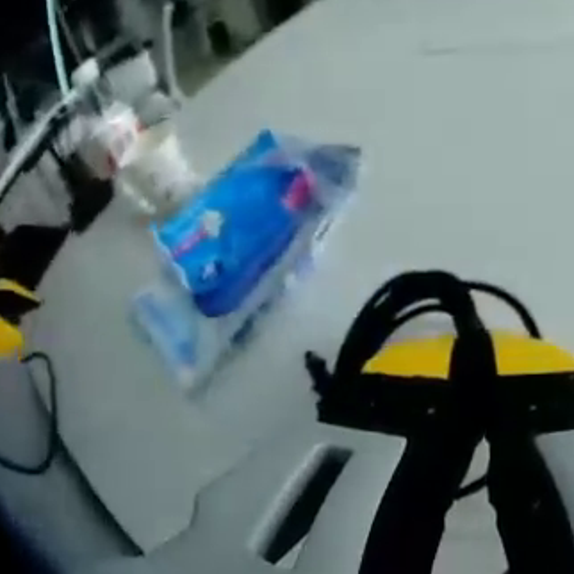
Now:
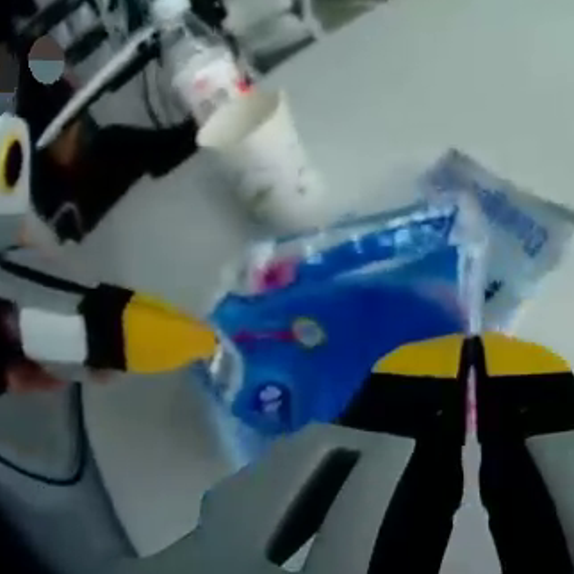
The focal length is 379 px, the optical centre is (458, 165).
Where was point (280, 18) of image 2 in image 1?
[149, 95]
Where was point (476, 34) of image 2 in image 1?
[307, 66]
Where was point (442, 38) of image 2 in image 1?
[282, 75]
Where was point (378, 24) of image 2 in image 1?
[233, 76]
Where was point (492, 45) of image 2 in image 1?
[318, 71]
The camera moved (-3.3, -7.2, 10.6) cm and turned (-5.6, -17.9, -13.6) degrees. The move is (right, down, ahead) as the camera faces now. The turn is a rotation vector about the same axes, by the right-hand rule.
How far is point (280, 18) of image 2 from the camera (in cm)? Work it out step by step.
Match in image 1: (149, 95)
Lens distortion: too large to triangulate
Estimated depth: about 156.8 cm
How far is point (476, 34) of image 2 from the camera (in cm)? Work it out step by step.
Match in image 1: (307, 66)
Lens distortion: too large to triangulate
Estimated depth: about 42.1 cm
